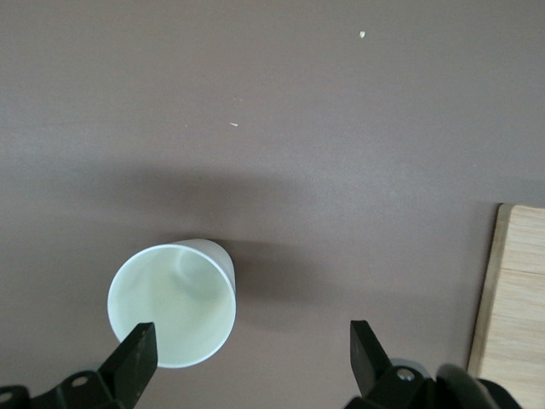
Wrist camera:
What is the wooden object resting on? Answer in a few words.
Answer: A grayish-brown flat surface
depth from camera for the point at [513, 394]
Report lengths in cm. Digits only.
Answer: 26.9
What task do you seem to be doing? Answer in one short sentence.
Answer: You seem to be reaching toward a white cup, perhaps to pick it up.
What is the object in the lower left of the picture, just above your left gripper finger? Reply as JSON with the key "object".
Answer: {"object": "white cup"}
